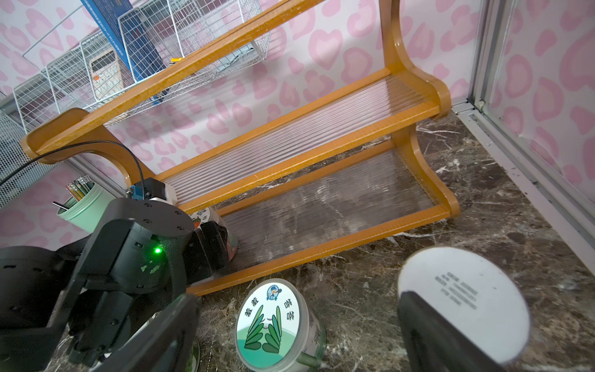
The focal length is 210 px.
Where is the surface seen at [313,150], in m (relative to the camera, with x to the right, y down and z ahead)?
(0.023, -0.043, 0.271)

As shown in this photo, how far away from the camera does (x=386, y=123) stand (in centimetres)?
24.9

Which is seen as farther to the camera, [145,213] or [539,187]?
[539,187]

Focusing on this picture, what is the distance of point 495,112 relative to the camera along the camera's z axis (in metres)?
0.452

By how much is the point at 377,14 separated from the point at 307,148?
0.339 meters

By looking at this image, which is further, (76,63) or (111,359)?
(76,63)

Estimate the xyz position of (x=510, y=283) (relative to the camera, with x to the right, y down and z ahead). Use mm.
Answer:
(168, 70, 162)

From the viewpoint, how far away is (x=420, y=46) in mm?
441

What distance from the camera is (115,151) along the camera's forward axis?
0.354 m

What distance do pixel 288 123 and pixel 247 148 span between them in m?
0.082

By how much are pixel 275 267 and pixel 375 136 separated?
0.784ft

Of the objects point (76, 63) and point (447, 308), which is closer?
point (447, 308)

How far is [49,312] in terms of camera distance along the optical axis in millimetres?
154

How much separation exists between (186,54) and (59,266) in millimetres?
473

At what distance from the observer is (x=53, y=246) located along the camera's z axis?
2.141ft

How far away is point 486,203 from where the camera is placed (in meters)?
0.304

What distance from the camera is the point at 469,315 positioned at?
160mm
